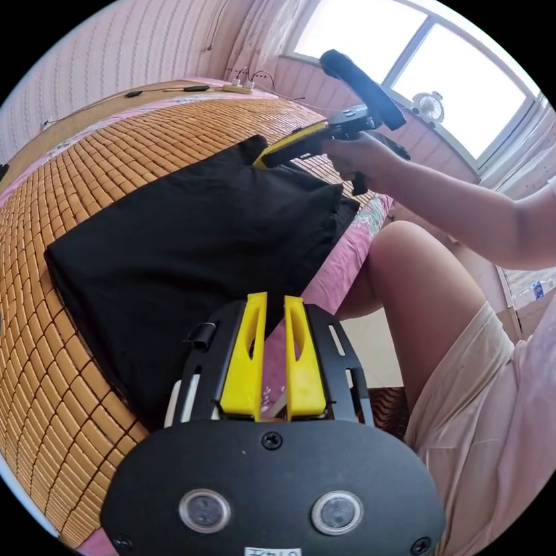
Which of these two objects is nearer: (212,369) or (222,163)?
(212,369)

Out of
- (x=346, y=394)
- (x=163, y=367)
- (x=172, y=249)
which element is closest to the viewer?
(x=346, y=394)

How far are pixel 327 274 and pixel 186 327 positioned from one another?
0.23 metres

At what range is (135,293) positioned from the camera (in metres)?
0.19

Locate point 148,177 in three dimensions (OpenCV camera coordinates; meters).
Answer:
(-0.260, -0.209, 0.297)

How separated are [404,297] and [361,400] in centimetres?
31.6

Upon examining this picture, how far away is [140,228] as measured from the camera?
224 millimetres

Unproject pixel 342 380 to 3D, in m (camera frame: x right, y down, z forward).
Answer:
(0.026, 0.041, 0.066)

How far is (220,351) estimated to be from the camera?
0.08 metres

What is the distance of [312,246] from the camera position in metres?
0.30

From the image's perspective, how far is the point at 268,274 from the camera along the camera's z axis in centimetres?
25.3

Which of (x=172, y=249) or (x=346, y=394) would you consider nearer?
(x=346, y=394)

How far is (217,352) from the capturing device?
3.03 inches

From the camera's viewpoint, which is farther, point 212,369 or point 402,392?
point 402,392

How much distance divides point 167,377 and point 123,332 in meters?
0.07

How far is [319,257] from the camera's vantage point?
0.963 feet

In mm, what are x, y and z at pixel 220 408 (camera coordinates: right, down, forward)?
(-22, 48, 58)

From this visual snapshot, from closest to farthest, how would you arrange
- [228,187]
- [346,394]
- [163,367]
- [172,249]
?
[346,394] < [163,367] < [172,249] < [228,187]

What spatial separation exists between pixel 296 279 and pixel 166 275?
0.17 meters

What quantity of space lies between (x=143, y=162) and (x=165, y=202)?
0.20 m

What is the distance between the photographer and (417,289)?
279 mm

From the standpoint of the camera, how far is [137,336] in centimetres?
16.6

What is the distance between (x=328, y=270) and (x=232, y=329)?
0.25 meters
